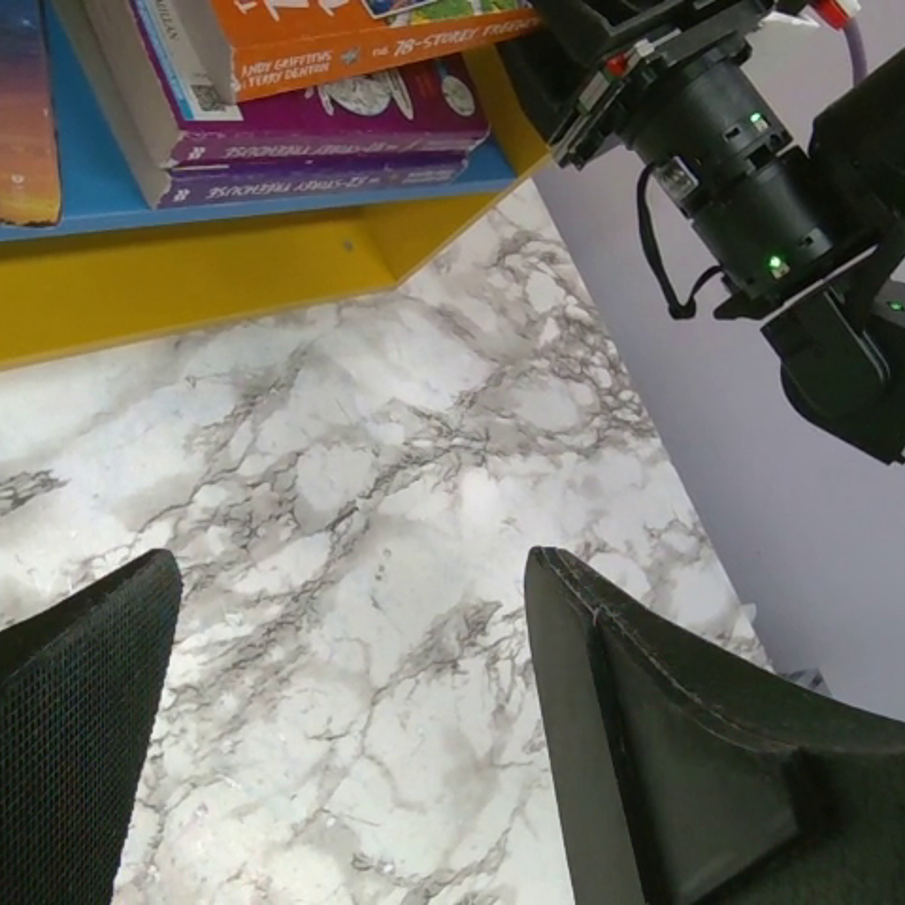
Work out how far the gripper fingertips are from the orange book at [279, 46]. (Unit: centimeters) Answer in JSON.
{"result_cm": 24.9}
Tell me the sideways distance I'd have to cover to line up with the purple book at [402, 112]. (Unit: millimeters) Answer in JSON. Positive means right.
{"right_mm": 16}
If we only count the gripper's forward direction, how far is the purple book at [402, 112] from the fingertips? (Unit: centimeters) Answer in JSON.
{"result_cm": 30.5}
